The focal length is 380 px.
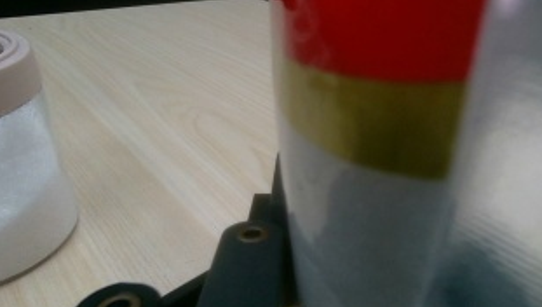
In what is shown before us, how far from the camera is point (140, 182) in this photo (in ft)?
0.79

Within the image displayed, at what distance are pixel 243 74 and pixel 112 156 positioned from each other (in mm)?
173

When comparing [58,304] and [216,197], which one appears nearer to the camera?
[58,304]

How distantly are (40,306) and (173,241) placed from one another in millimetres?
60

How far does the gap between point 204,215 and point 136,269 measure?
0.05m

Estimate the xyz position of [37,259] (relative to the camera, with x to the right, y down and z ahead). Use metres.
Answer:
(-0.108, 0.049, 0.185)

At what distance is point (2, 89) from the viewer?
0.15 metres

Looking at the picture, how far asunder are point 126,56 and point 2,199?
0.943 feet

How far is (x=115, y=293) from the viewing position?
2.47 inches

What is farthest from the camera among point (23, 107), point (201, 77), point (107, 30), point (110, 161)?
point (107, 30)

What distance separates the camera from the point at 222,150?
10.72 inches

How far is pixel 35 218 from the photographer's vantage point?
0.585ft

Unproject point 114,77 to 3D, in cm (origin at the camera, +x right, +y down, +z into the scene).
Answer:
(-14.8, -7.2, 37.1)

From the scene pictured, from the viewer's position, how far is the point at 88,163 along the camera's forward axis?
0.26 metres

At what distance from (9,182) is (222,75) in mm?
248

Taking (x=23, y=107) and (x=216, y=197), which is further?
(x=216, y=197)

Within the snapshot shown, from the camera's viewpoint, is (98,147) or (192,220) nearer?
(192,220)

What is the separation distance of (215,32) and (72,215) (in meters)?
0.36

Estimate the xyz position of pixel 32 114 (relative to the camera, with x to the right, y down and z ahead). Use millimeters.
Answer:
(-99, -16, 166)

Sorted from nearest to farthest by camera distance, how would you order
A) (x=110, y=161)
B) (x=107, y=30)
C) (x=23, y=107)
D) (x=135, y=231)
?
(x=23, y=107) → (x=135, y=231) → (x=110, y=161) → (x=107, y=30)

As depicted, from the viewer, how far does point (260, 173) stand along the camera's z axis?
0.25 metres

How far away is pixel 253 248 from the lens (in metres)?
0.07

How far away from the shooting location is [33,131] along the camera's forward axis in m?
0.17
